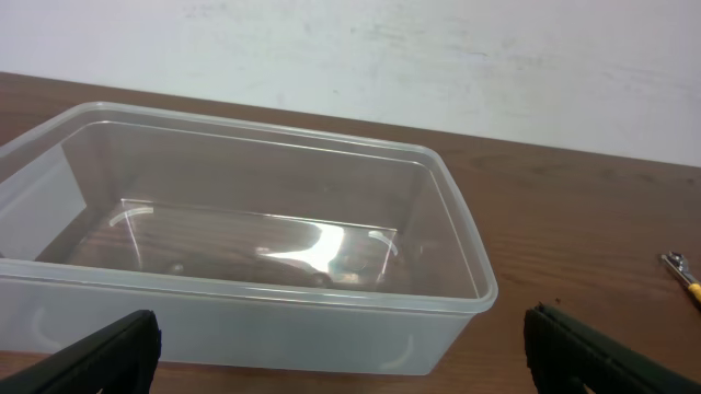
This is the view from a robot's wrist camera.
the container at x=288, y=235 left or right of hand	Left.
